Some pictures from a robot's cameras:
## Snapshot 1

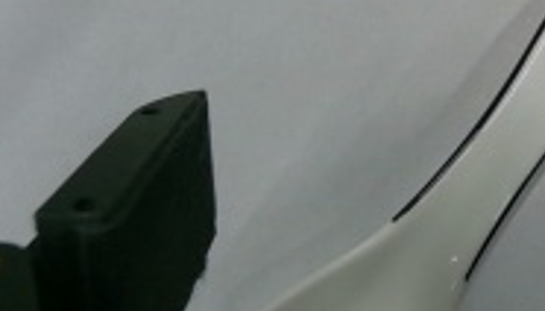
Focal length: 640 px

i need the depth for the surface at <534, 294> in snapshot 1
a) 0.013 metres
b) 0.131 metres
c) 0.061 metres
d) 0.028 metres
b)
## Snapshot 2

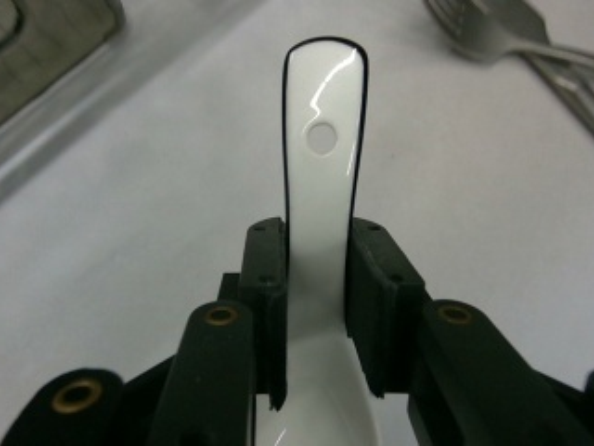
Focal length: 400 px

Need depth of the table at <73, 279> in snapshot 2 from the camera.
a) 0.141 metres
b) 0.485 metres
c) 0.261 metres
a)
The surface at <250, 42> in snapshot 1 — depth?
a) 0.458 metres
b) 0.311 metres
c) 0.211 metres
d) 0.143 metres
d)
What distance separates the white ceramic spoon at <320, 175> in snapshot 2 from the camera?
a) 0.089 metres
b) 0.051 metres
a)
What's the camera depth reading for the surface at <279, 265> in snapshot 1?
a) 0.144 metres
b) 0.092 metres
a)
